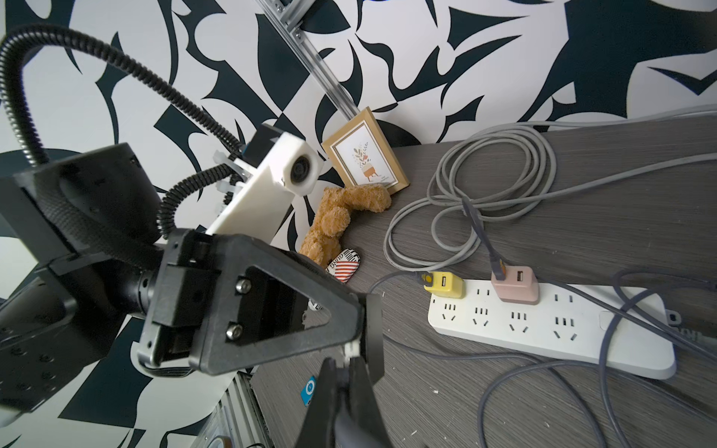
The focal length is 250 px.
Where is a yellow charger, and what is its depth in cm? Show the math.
Location: (441, 283)
Edge pixels: (424, 283), (463, 285)
Size in pixels = sqrt((463 - 424)^2 + (285 - 283)^2) = 39 px
Real size ≈ 5.5 cm
Distance from the camera = focal length * real size / size in pixels = 250 * 5.5 / 39 = 35.3 cm
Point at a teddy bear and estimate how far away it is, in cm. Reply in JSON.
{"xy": [367, 196], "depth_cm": 59.3}
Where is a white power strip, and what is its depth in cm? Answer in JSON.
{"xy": [558, 329], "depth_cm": 27.4}
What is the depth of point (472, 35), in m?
0.410
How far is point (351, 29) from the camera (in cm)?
52.5
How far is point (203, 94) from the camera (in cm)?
53.7
